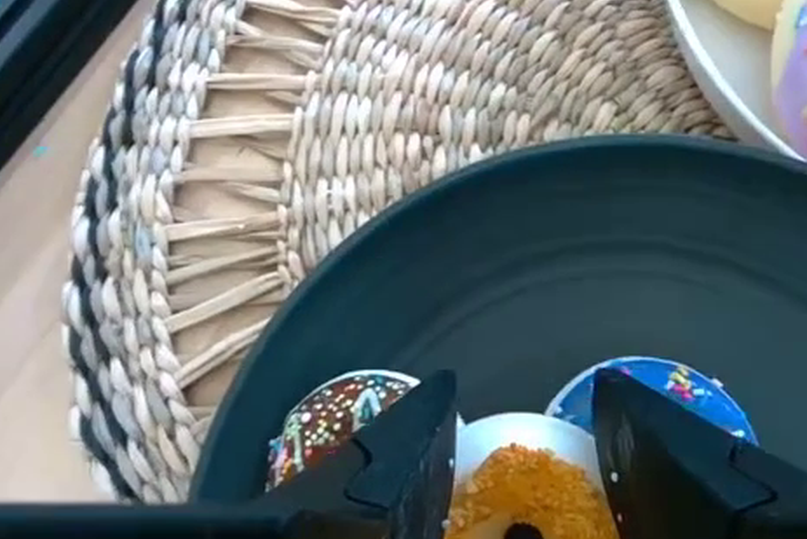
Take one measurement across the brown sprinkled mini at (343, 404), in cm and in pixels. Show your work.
Real span ≈ 3.4 cm
Endpoints: (269, 463), (386, 370)
Span in the image = sqrt((386 - 269)^2 + (463 - 370)^2) = 149 px
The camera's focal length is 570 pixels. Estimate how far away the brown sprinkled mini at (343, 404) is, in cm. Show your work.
Distance from the camera = focal length * real span / span in the image = 570 * 3.4 / 149 = 13.0 cm
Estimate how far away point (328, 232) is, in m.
0.165
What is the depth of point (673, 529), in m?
0.073
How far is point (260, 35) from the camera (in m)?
0.182
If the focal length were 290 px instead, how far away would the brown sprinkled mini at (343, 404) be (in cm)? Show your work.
Distance from the camera = focal length * real span / span in the image = 290 * 3.4 / 149 = 6.6 cm
